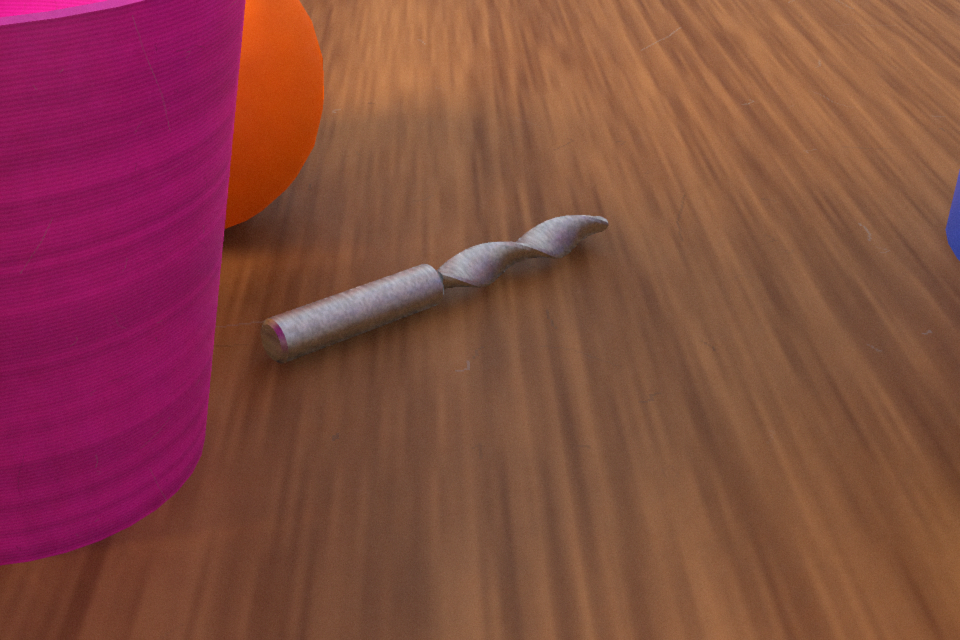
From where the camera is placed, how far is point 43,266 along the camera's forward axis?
0.484 ft

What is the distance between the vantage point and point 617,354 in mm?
229

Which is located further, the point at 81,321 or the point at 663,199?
the point at 663,199

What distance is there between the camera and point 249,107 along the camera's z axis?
0.235m

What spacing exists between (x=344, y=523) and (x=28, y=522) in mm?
44

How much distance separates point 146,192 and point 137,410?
0.034m

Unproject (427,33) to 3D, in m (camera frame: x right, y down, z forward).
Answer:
(-0.017, -0.095, 0.407)

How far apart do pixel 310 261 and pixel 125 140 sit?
0.113m

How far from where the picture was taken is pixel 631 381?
221 millimetres

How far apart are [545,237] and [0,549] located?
128 mm

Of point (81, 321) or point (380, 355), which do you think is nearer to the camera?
point (81, 321)

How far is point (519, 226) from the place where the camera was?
277 mm

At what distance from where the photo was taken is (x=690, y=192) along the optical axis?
0.974 ft

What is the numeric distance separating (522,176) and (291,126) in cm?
7.4

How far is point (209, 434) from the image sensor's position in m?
0.203

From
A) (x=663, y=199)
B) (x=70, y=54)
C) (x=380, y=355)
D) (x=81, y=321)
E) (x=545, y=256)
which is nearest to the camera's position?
(x=70, y=54)

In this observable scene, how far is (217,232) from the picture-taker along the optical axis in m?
0.176

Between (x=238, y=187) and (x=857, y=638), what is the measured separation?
0.470 feet

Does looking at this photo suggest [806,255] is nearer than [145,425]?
No

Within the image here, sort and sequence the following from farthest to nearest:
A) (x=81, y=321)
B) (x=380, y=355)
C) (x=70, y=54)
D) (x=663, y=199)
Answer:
(x=663, y=199)
(x=380, y=355)
(x=81, y=321)
(x=70, y=54)

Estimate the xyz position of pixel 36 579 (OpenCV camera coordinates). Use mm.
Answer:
(-61, 36, 171)

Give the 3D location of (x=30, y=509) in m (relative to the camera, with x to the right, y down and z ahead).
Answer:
(-0.061, 0.026, 0.168)

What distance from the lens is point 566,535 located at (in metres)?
0.183
